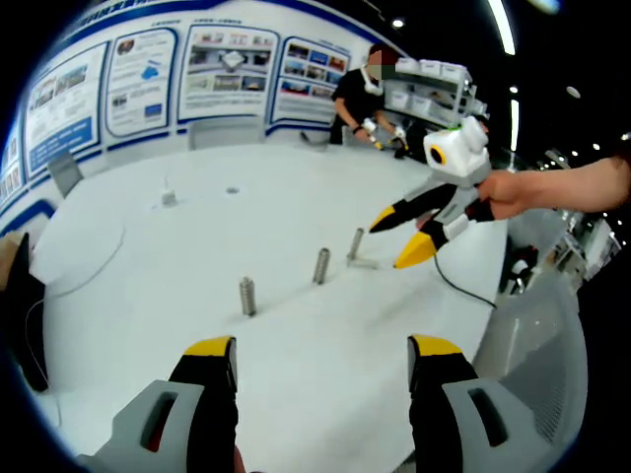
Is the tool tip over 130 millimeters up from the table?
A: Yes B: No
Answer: B
